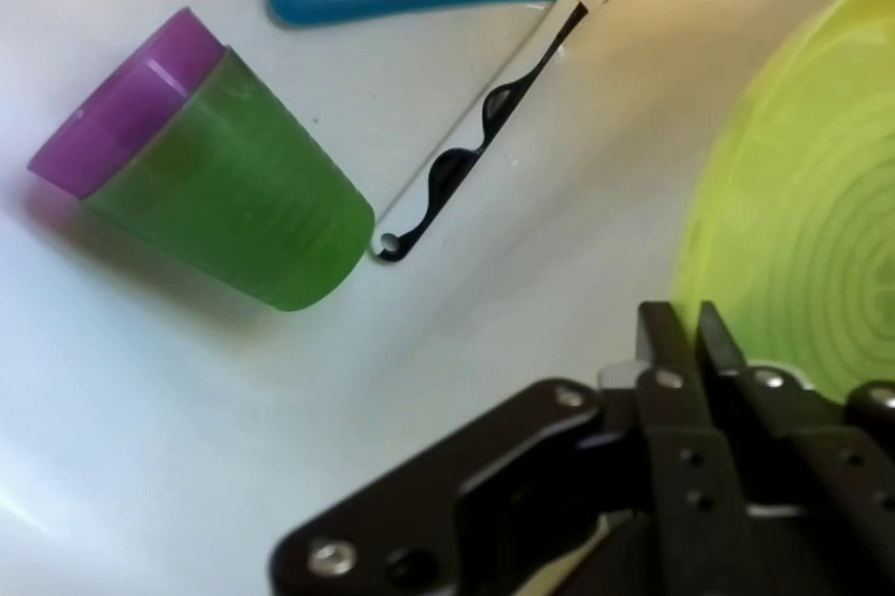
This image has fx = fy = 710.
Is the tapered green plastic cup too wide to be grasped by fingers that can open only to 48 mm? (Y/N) Y.
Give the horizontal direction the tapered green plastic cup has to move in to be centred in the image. Right.
